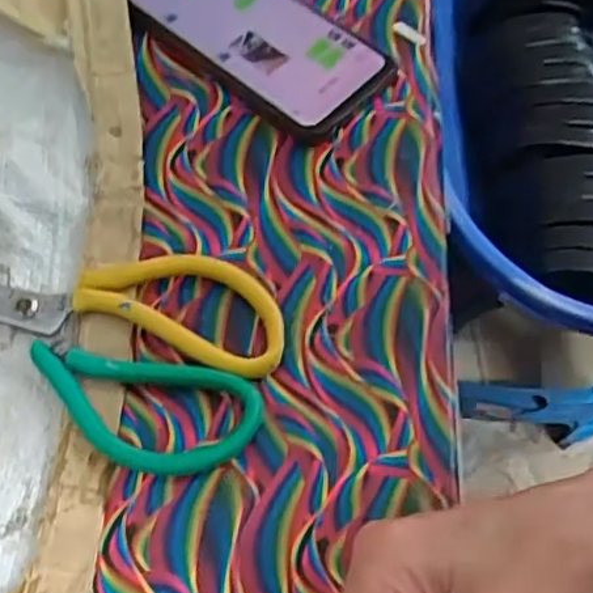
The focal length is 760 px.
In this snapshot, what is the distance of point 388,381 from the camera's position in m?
0.356

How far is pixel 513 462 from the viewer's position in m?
1.059

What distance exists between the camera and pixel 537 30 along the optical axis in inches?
25.91

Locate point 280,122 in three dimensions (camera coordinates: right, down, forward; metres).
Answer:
(-0.009, -0.097, 0.421)

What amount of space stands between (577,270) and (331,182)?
230 mm

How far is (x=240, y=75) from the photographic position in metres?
0.430

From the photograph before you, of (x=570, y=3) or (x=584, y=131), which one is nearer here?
(x=584, y=131)

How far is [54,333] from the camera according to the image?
0.353 meters

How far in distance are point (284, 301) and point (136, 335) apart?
74mm

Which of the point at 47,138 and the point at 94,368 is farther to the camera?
the point at 47,138

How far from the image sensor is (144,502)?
1.076ft

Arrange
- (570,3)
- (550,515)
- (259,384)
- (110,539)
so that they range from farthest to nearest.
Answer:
(570,3) > (259,384) > (110,539) > (550,515)

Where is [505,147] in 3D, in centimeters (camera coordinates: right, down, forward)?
(16.3, -11.7, 59.8)

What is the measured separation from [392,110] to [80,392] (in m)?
0.231

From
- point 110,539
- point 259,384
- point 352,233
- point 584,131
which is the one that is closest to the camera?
point 110,539

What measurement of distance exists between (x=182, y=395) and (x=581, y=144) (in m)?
0.403

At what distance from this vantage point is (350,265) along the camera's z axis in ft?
1.264

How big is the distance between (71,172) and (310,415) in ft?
0.601

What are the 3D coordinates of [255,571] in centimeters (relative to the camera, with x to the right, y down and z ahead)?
(-1.7, 11.5, 31.8)

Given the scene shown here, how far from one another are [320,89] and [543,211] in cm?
23.0

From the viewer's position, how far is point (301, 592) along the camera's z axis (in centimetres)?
31.4

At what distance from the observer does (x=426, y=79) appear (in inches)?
17.63

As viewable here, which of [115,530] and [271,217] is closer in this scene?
[115,530]
